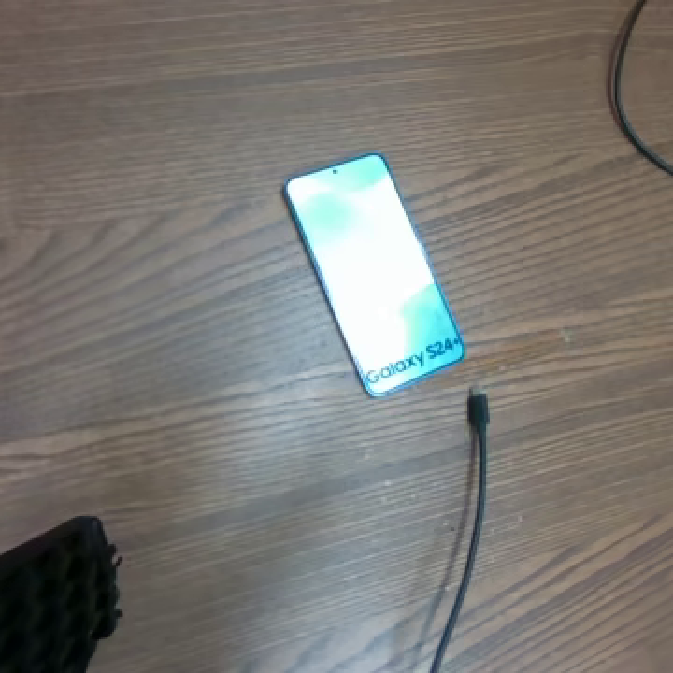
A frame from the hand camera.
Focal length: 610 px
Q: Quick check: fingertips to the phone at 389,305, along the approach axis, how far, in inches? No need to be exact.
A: 12 in.
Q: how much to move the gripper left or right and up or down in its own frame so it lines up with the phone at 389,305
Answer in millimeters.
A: Left 11 mm and down 89 mm.
